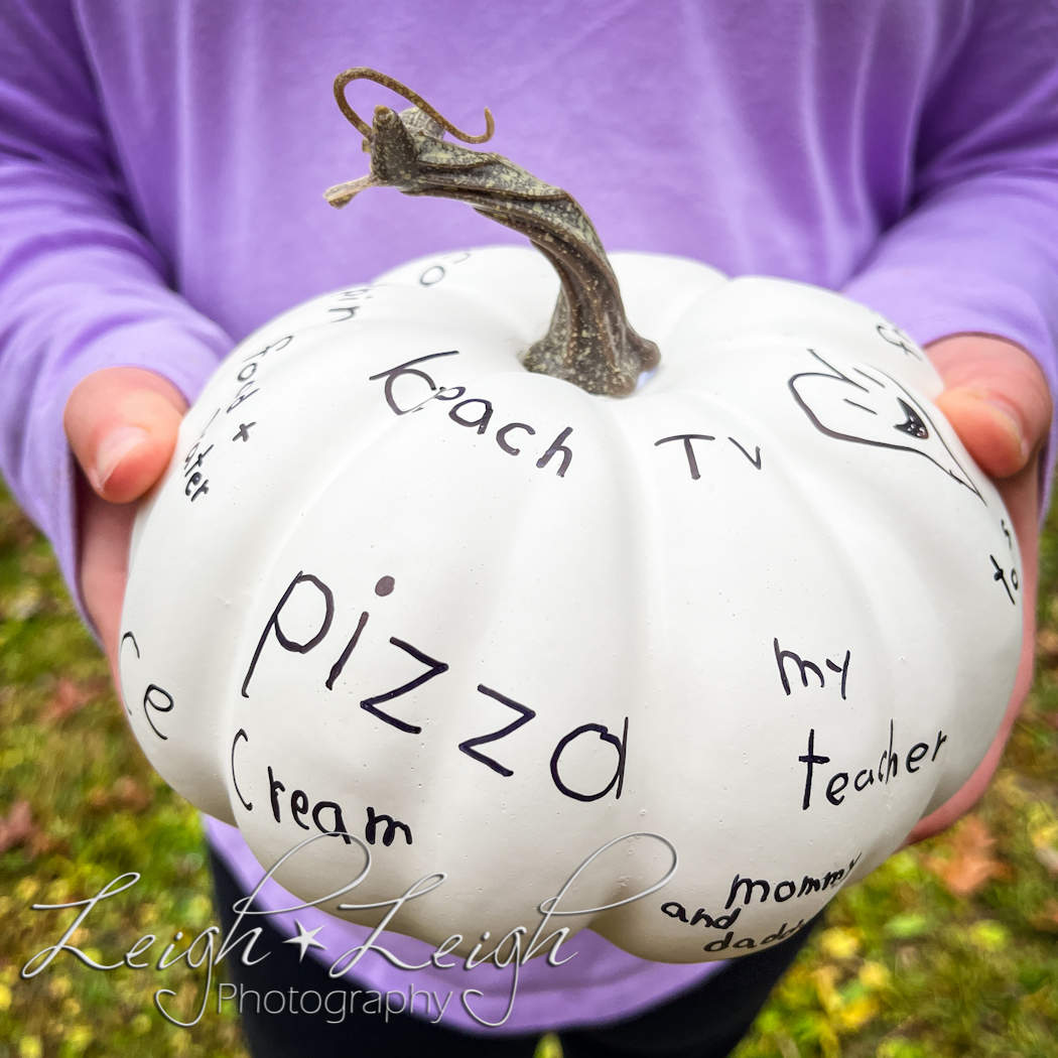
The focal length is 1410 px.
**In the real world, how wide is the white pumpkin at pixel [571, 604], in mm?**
191 millimetres

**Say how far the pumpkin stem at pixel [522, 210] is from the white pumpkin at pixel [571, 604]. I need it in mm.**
85 millimetres

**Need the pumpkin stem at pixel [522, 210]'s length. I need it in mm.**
91 millimetres

